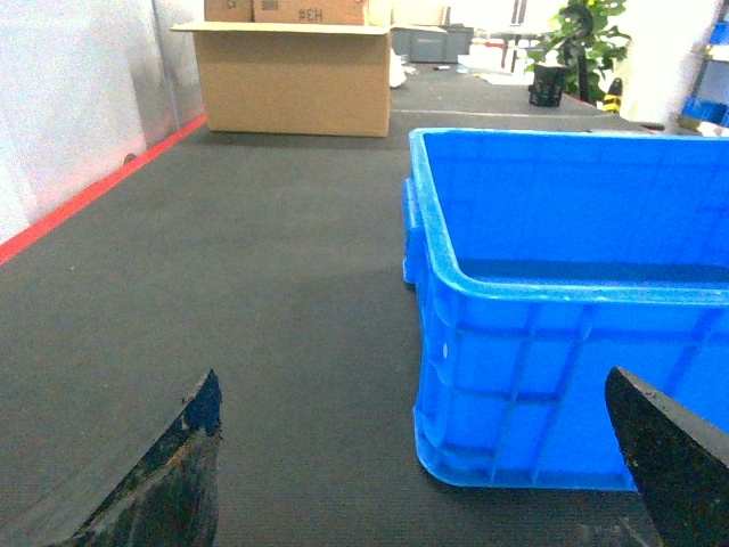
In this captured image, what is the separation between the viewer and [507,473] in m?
0.318

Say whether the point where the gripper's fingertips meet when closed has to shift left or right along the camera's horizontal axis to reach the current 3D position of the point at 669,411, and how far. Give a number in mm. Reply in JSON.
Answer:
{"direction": "right", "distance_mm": 46}

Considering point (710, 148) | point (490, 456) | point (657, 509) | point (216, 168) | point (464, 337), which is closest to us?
point (657, 509)

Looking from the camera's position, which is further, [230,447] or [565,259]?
[565,259]

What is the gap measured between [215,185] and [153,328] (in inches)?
17.49

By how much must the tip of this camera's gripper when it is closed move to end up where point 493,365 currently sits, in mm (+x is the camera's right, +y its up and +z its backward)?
(58, -24, -167)

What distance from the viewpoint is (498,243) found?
0.572 meters

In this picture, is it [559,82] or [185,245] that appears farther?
[559,82]

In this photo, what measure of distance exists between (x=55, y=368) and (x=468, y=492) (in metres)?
0.381

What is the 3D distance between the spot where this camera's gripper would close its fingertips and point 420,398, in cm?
26.0

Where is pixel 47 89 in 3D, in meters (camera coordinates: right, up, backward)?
(-0.545, 0.322, -0.756)

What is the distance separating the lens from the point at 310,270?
0.587m

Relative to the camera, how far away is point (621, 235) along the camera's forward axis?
0.562 metres

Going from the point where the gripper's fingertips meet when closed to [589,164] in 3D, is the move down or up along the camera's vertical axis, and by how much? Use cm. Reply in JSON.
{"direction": "up", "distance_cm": 15.7}

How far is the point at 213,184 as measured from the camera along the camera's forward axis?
2.808 ft

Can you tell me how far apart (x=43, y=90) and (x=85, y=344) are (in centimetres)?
54.2

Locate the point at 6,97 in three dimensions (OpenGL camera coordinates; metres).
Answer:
(-0.551, 0.278, -0.682)

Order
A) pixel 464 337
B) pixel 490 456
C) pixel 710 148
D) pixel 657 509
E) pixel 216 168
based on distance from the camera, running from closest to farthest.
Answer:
1. pixel 657 509
2. pixel 464 337
3. pixel 490 456
4. pixel 710 148
5. pixel 216 168

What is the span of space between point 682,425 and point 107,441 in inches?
15.25

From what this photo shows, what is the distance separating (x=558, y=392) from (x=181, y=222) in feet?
2.013

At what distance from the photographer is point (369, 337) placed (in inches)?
18.41

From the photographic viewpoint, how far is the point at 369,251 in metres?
0.637

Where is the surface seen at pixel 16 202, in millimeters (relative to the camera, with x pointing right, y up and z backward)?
(-558, 127, -708)

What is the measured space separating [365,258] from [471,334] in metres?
0.378

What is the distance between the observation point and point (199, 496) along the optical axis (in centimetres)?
8.5

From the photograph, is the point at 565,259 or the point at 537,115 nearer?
the point at 565,259

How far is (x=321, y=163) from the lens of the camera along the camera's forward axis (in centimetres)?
98.1
